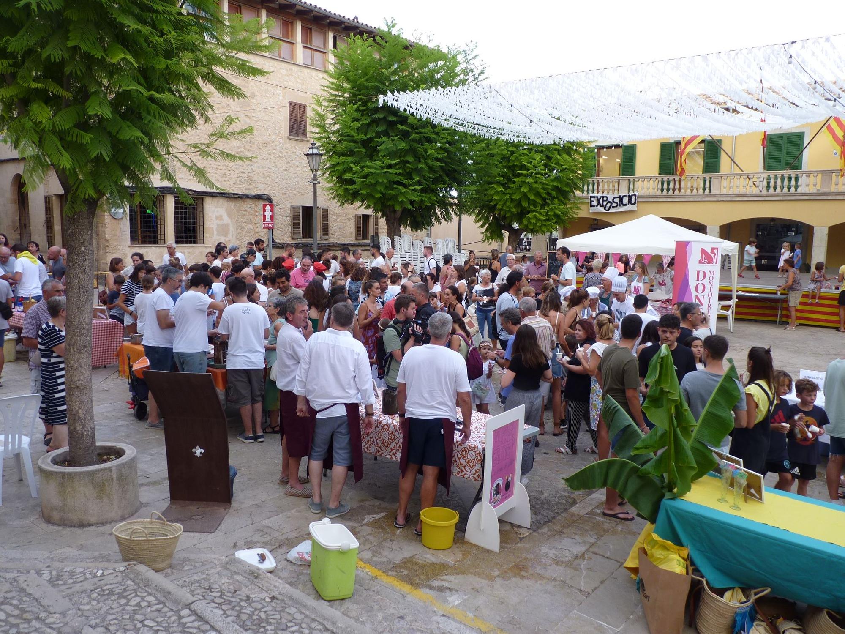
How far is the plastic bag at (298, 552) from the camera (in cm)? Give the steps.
Opposite edges: (286, 555), (311, 555)
True size ≈ 18.1 cm
Apparent size = 311 − 286 = 25 px
Focal length ≈ 650 px
Distance from the camera = focal length × true size ÷ apparent size = 650 × 18.1 ÷ 25 = 470.6 cm
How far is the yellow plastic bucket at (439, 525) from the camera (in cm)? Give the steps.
Opposite edges: (439, 507), (439, 550)
True size ≈ 33.3 cm
Apparent size = 550 − 507 = 43 px
Distance from the camera = focal length × true size ÷ apparent size = 650 × 33.3 ÷ 43 = 503.4 cm
